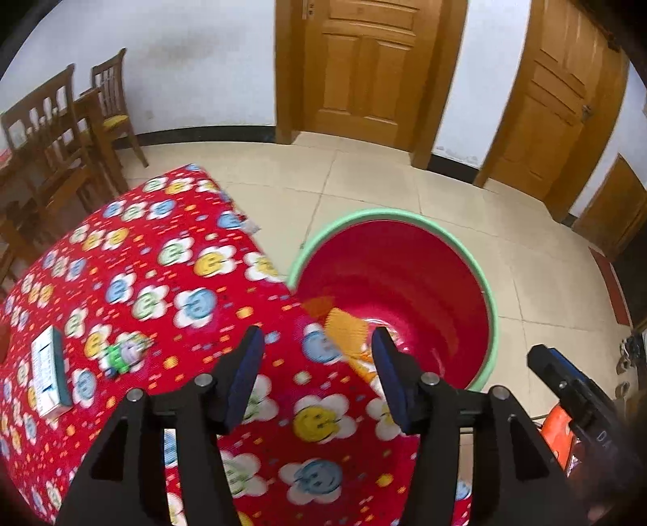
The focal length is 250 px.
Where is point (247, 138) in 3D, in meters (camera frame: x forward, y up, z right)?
(1.477, 0.878, -0.498)

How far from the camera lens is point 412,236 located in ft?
1.01

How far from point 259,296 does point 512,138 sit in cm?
188.8

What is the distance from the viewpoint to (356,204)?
45.01 inches

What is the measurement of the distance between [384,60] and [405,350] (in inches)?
60.96

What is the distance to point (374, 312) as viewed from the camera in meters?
0.45

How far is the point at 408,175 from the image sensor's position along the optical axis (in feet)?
4.40

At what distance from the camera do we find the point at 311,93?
134.8cm

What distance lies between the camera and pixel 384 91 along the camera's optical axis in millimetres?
1236

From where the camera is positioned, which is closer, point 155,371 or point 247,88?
point 155,371

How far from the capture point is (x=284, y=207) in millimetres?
1108

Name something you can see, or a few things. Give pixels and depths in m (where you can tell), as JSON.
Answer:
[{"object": "toy", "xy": [121, 356], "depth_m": 0.139}, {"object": "counter", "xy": [134, 259], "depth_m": 0.213}, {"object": "box", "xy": [48, 372]}]

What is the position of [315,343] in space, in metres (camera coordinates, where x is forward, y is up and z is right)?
(0.176, -0.055, -0.004)

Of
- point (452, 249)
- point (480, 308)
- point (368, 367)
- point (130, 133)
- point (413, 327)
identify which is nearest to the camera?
point (480, 308)

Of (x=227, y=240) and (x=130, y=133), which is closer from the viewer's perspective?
(x=227, y=240)

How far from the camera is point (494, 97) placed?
2.863 ft

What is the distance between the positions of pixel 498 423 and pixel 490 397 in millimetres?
13

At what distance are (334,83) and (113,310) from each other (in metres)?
1.66
